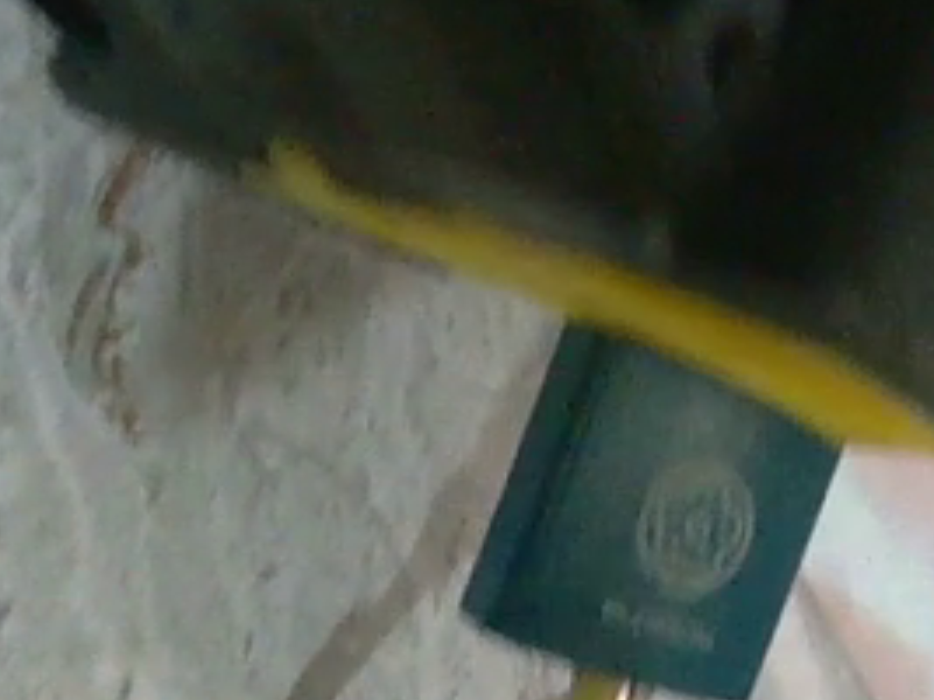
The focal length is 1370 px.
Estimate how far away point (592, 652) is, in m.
0.10
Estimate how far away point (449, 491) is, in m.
0.15
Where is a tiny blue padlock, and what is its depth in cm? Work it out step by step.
Pixel: (662, 498)
Opposite edges: (513, 471), (795, 576)
Apparent size = √((795 − 513)² + (576 − 471)²) = 301 px
Real size ≈ 2.4 cm
Depth = focal length × real size / apparent size = 1370 × 2.4 / 301 = 10.9 cm
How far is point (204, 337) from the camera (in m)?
0.14
